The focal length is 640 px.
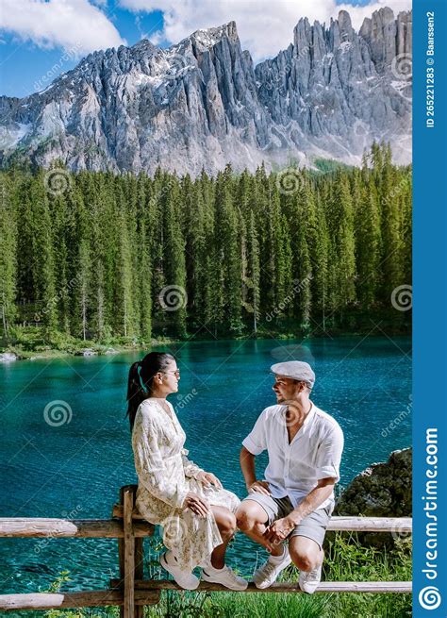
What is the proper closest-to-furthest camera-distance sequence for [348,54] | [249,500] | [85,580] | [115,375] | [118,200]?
[249,500] < [85,580] < [115,375] < [118,200] < [348,54]

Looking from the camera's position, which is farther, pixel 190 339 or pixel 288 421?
pixel 190 339

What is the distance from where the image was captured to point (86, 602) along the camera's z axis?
254cm

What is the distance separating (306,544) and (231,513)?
0.98 feet

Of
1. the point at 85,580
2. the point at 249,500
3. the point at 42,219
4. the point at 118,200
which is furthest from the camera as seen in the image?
the point at 118,200

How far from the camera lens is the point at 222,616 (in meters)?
2.74

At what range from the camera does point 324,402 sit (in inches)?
678

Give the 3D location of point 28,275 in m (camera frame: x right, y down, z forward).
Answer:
(-10.91, -1.90, 35.91)

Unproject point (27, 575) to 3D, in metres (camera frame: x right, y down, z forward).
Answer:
(-2.05, 2.79, 6.73)

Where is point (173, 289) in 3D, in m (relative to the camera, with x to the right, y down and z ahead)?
(-3.10, -1.22, 39.38)

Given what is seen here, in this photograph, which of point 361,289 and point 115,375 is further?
point 361,289

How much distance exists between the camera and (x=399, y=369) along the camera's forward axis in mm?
23047

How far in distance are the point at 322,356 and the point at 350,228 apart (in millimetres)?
13880

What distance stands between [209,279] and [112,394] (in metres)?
20.0

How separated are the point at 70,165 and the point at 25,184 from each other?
20.3m

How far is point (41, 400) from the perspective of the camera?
19.3 meters

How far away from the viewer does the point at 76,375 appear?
24.0 m

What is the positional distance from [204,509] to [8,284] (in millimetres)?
33456

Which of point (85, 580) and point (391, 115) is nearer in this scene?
point (85, 580)

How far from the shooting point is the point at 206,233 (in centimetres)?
3938

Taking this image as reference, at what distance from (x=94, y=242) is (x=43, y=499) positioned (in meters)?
28.5

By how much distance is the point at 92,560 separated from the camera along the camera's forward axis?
22.8ft

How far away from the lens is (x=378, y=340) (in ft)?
106
